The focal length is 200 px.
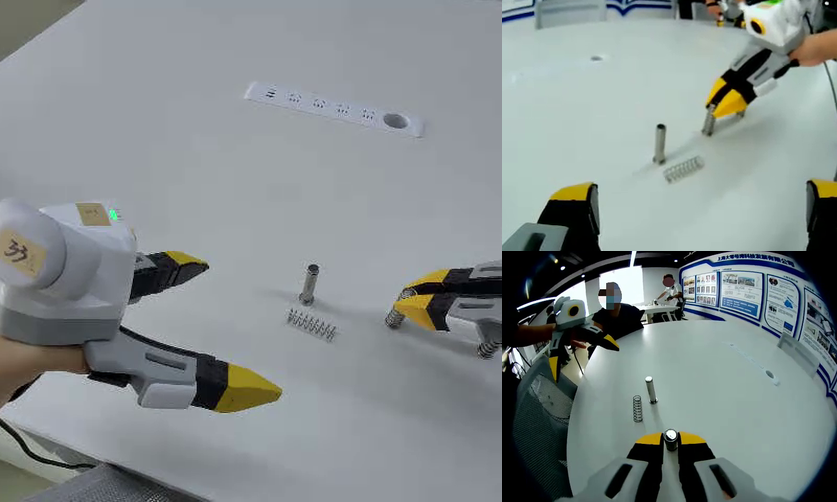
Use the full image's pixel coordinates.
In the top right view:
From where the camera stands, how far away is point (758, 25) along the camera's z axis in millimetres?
208

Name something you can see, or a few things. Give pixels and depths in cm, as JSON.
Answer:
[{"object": "loose spring", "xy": [683, 168], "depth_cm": 24.7}, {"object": "bare metal pin", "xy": [659, 143], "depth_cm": 22.8}]

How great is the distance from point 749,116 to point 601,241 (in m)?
0.33

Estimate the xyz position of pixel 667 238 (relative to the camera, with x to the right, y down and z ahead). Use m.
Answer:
(-0.006, 0.115, 0.174)

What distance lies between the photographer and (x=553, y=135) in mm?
260

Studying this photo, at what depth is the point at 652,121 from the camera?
0.32m

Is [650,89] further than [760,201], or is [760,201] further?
[650,89]

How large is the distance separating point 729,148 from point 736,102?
0.246 feet

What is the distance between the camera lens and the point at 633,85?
1.318 feet

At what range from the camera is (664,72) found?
47.5cm

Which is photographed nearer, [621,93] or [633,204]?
[633,204]

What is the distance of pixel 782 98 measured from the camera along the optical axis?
1.420 feet

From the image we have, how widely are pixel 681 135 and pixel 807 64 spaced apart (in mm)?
229

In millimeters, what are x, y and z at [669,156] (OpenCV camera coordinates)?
(-1, 42, 263)

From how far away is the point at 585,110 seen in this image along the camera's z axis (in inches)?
12.48

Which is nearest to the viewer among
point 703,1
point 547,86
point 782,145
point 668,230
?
point 668,230

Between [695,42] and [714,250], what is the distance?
2.466ft

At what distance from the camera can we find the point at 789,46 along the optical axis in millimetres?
203
